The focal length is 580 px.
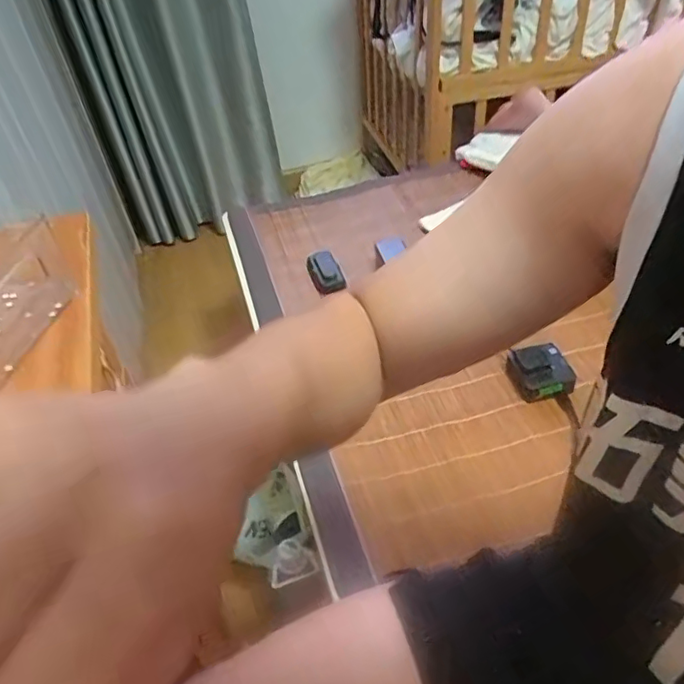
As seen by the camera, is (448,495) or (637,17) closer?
(448,495)

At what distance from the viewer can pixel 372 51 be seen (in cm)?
150.8

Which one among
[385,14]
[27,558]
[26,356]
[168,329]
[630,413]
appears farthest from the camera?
[168,329]

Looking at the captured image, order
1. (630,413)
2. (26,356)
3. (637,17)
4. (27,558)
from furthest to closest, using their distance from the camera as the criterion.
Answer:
1. (637,17)
2. (26,356)
3. (630,413)
4. (27,558)

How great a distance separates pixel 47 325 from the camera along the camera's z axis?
47.4cm

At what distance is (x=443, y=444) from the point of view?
30.23 inches

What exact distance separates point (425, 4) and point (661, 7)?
0.526m

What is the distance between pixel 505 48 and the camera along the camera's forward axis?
1260 millimetres

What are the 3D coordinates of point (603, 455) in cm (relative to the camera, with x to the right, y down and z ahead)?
(14.6, 6.3, 32.4)

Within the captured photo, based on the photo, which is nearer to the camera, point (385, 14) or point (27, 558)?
point (27, 558)

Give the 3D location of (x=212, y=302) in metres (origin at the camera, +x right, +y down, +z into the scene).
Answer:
(-0.385, -0.117, 1.727)

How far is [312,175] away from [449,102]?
2.235 ft

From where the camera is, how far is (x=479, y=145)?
1.242 metres

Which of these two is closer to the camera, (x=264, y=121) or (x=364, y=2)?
(x=364, y=2)

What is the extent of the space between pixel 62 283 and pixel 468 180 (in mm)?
913

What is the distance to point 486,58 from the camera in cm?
126.5

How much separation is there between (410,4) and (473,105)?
0.846 ft

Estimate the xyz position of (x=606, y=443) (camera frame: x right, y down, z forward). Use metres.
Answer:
(0.145, 0.056, 0.319)

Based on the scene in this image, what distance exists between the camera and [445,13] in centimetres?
117.3

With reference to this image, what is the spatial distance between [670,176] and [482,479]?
529 millimetres

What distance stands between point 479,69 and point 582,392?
81.7 centimetres

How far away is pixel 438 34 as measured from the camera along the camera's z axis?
1.210 meters

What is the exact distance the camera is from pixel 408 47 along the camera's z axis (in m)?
1.303
